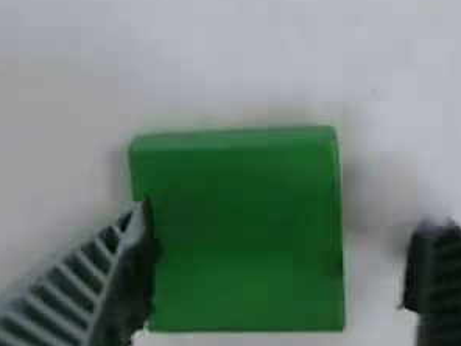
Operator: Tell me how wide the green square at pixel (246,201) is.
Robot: 1.2 in wide.
